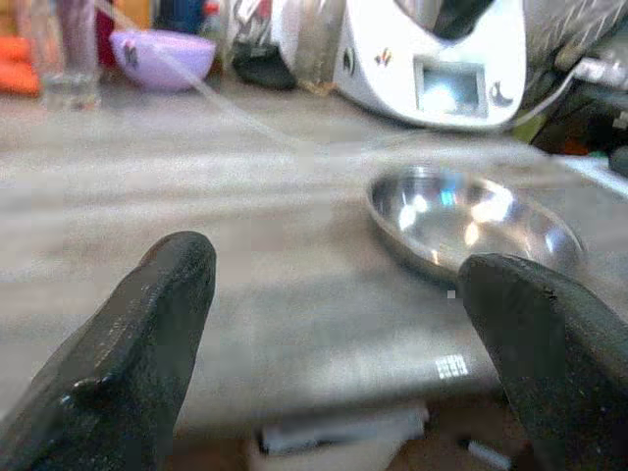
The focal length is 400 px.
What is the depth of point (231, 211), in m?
0.306
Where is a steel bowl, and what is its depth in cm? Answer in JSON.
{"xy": [437, 218], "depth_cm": 32.3}
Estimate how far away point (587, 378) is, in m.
0.063
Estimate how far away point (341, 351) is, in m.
0.206
